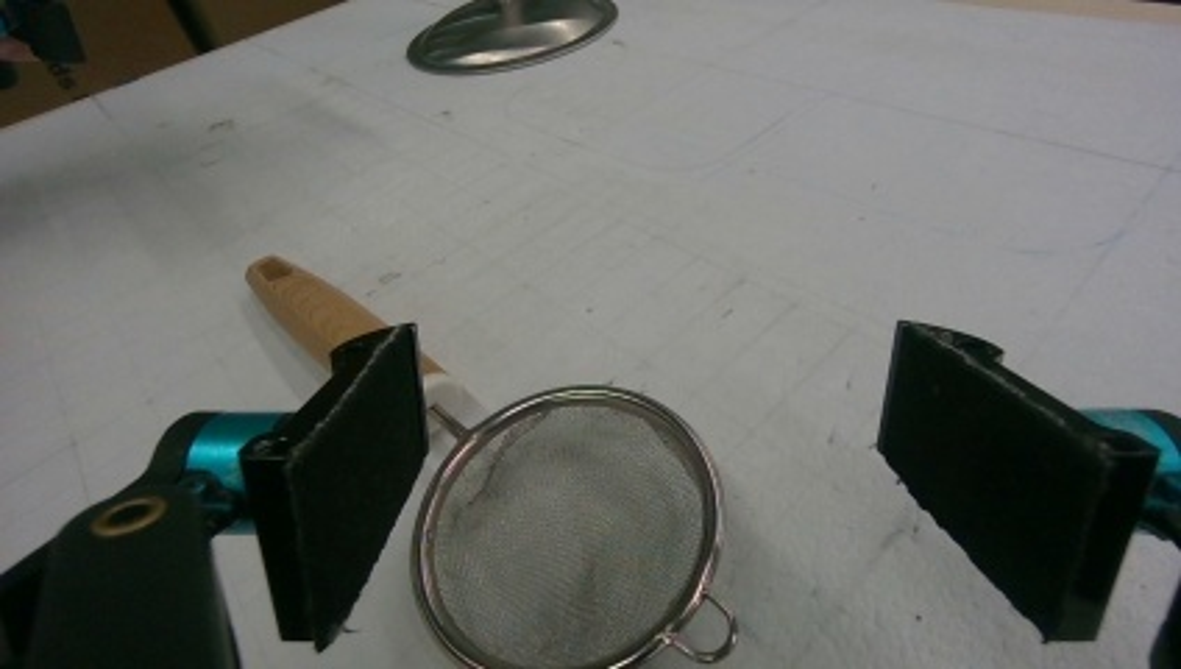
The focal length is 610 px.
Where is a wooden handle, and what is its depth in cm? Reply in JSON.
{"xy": [321, 316], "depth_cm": 19.4}
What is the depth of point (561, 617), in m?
0.13
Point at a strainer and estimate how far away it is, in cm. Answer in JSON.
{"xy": [566, 531], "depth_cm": 14.3}
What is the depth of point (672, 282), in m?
0.20
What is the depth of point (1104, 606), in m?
0.07
